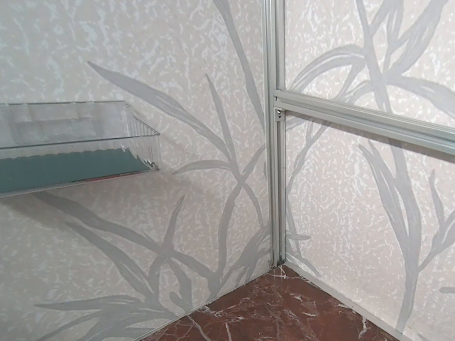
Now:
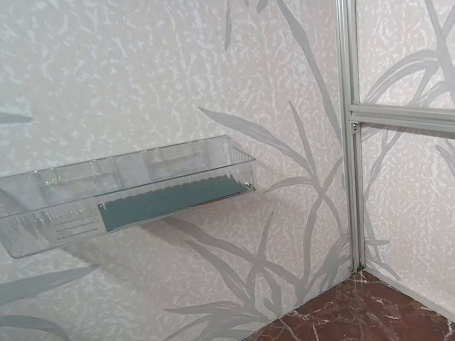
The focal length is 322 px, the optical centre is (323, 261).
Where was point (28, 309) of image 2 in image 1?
out of view
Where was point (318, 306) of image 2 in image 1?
[233, 301]
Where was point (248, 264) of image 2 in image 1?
[151, 253]
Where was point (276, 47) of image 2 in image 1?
[191, 9]
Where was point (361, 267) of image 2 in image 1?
[281, 261]
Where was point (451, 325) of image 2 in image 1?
[365, 323]
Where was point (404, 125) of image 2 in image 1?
[330, 120]
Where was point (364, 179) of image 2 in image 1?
[287, 171]
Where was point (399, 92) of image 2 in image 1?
[326, 84]
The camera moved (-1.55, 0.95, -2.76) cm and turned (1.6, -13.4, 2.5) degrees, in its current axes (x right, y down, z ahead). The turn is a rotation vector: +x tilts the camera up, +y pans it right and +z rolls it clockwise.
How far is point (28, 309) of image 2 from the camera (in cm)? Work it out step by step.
Same point in image 1: out of view, so can't triangulate
Estimated depth ≈ 53.2 cm
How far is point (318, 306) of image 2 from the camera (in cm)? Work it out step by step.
Same point in image 1: (233, 301)
Lens distortion: small
Without the rotation = (233, 301) rotated by (-1.6, 13.4, -2.5) degrees = (312, 311)
Disparity in x = 312 − 318 = -6 px, too small to triangulate
Estimated depth ≈ 79.9 cm
